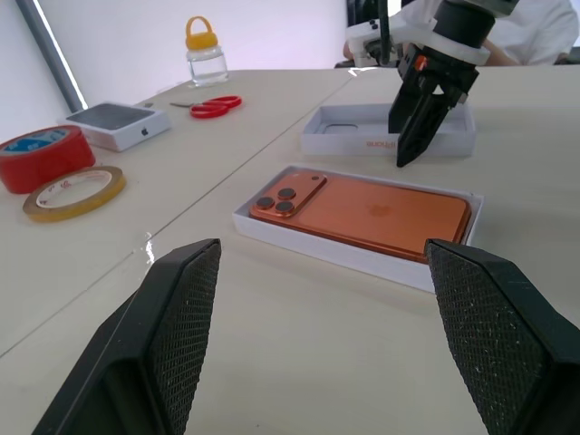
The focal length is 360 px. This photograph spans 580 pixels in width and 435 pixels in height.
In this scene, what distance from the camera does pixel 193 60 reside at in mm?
712

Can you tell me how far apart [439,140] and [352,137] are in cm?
8.5

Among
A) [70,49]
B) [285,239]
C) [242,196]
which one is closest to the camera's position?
[285,239]

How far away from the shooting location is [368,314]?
0.701 ft

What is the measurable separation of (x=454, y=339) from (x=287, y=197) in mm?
215

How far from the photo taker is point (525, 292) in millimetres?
68

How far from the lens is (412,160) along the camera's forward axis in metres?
0.346

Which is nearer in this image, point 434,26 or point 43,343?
point 43,343

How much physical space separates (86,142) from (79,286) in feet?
0.897

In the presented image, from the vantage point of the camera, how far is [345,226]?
25.5cm

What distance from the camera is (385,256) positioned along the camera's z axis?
227mm

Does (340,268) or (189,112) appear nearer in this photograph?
(340,268)

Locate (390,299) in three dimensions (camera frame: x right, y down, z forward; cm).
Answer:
(6.2, 4.9, 22.0)

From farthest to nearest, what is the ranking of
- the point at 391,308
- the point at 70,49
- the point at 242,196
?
1. the point at 70,49
2. the point at 242,196
3. the point at 391,308

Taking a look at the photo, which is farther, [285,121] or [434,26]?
[285,121]

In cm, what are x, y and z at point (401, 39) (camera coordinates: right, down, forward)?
(9.4, -15.4, 29.9)

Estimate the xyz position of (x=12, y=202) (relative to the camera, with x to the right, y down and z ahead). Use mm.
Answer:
(-333, -22, 422)

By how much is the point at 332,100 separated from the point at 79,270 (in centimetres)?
42.3

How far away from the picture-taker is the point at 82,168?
461 mm

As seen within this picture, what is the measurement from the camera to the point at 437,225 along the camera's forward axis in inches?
9.48

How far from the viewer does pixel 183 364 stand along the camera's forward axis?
71 millimetres

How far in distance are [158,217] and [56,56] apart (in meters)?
0.696

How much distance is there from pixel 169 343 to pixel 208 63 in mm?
749
